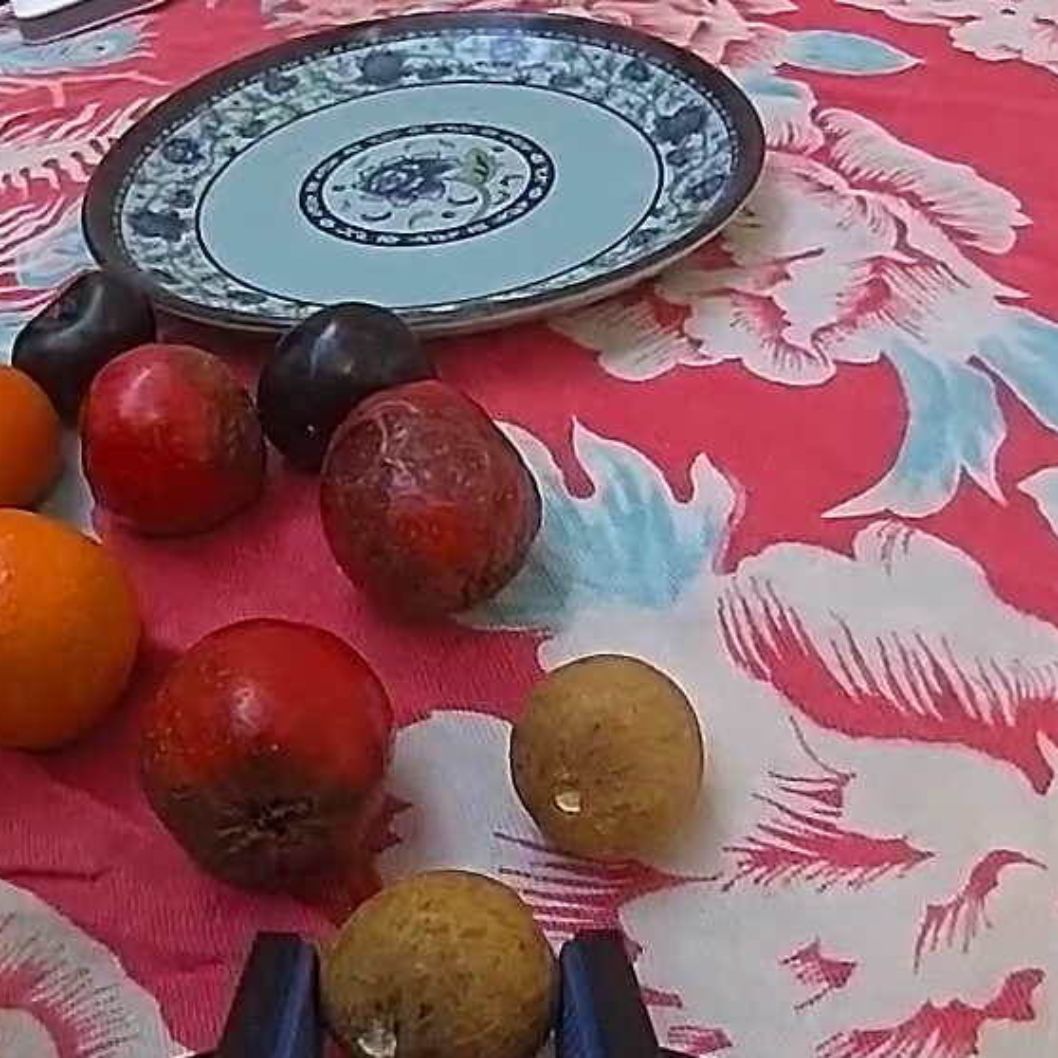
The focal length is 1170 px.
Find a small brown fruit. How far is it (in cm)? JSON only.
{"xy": [437, 981], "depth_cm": 11.1}
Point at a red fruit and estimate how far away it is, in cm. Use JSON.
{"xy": [268, 723], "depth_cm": 13.1}
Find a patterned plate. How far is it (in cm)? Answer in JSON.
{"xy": [478, 167], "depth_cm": 24.7}
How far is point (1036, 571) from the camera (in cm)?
16.5
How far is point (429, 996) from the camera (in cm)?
11.0
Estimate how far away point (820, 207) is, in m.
0.231
